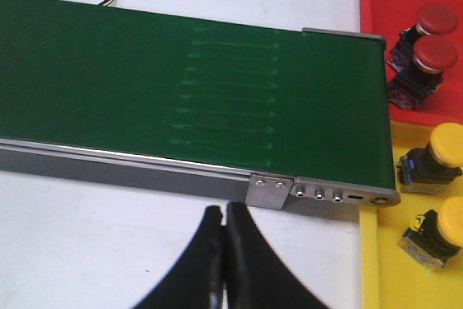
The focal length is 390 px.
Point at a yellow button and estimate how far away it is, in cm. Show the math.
Pixel: (460, 220)
Opposite edges: (460, 197), (460, 246)
Size in pixels = 246 − 197 = 49 px
True size ≈ 3.5 cm
Depth = focal length × true size / size in pixels = 390 × 3.5 / 49 = 27.9 cm
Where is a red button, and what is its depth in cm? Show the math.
Pixel: (437, 19)
Opposite edges: (417, 18), (457, 18)
Size in pixels = 457 − 417 = 40 px
True size ≈ 3.7 cm
Depth = focal length × true size / size in pixels = 390 × 3.7 / 40 = 36.1 cm
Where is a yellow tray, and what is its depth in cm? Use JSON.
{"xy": [407, 296], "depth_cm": 32.5}
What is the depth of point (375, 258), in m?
0.316
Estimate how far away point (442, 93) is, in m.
0.426
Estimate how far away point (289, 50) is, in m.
0.363
